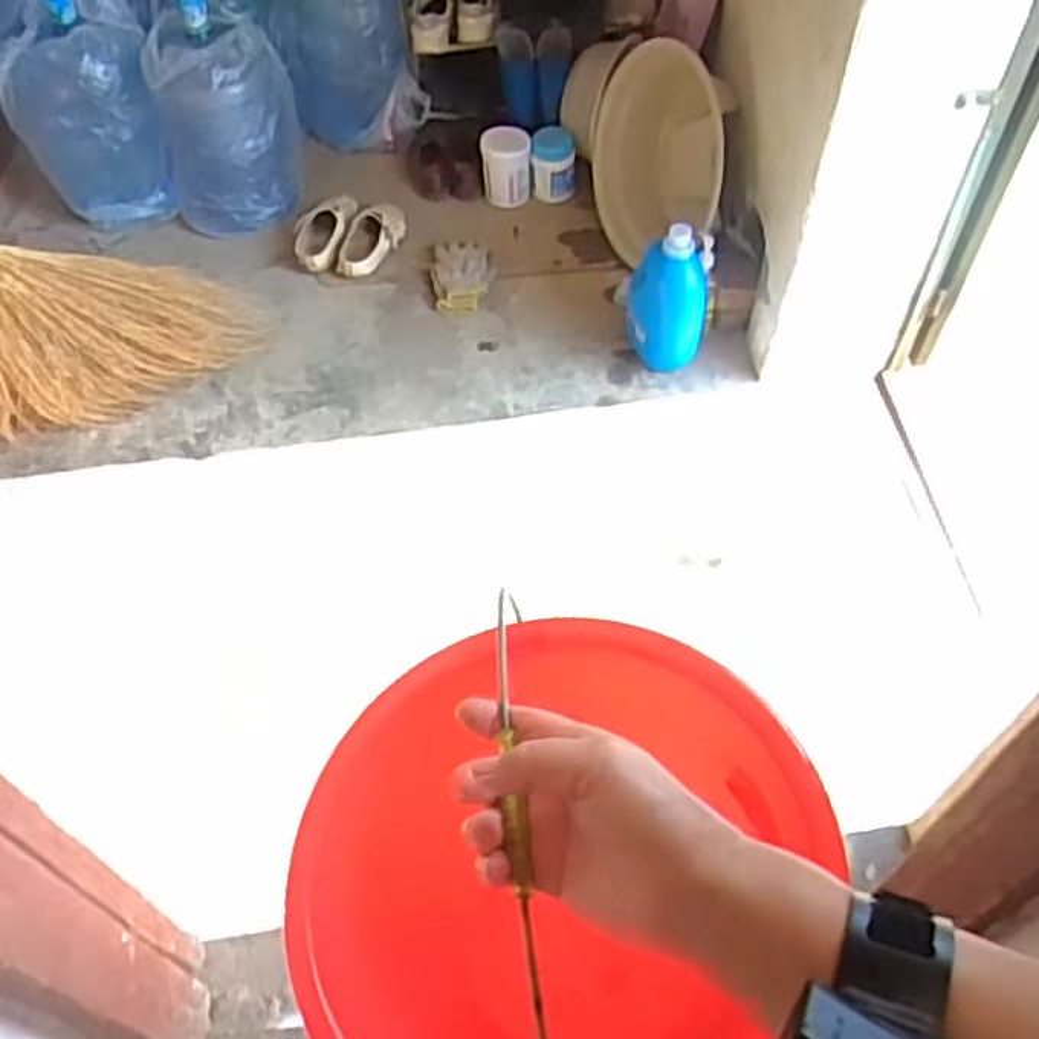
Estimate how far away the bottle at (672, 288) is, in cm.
174.9
